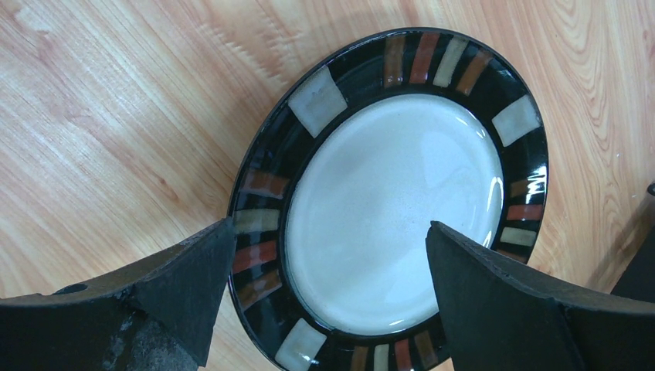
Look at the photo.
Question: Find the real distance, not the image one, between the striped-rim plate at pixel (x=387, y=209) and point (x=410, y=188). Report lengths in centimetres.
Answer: about 2.0 cm

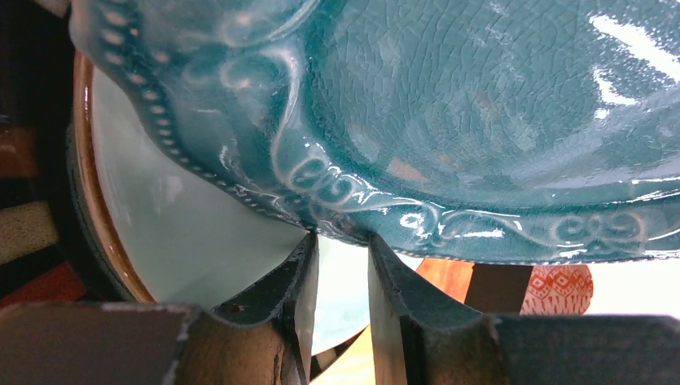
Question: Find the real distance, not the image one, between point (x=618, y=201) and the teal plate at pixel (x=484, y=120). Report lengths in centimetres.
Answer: about 7.2 cm

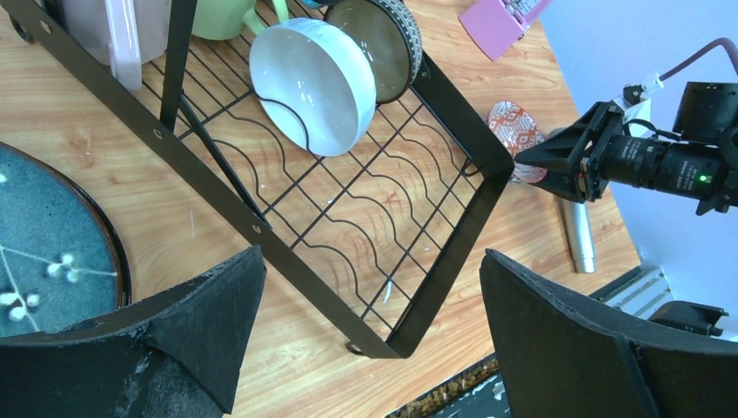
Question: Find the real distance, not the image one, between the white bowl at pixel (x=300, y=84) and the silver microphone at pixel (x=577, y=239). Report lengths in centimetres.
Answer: about 46.0 cm

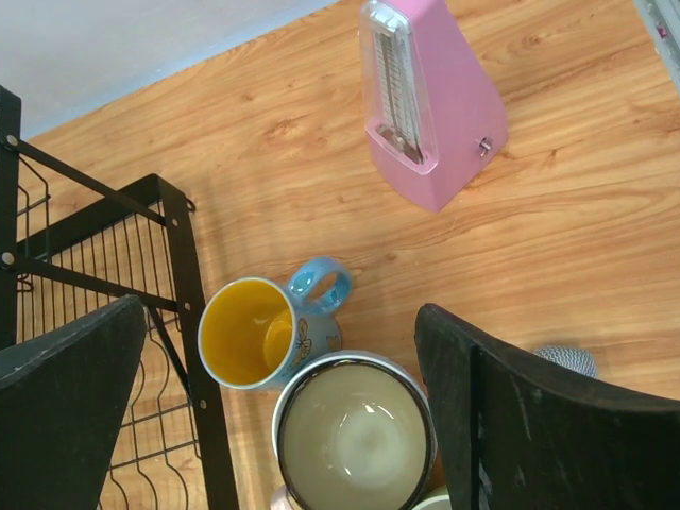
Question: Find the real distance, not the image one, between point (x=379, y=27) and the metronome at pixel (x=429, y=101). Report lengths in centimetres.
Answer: about 6.8 cm

